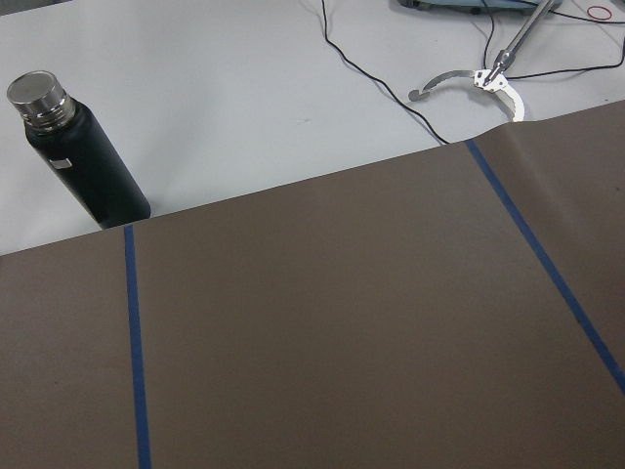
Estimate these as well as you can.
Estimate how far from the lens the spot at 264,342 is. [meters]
Estimated at 0.421 m.
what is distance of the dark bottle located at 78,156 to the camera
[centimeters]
It's about 49.8 cm away.
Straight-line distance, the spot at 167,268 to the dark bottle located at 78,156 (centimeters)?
16.4 cm
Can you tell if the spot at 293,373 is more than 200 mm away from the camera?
Yes
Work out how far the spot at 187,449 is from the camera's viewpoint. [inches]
The camera is 14.8 in from the spot at 187,449.
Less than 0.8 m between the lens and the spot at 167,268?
Yes
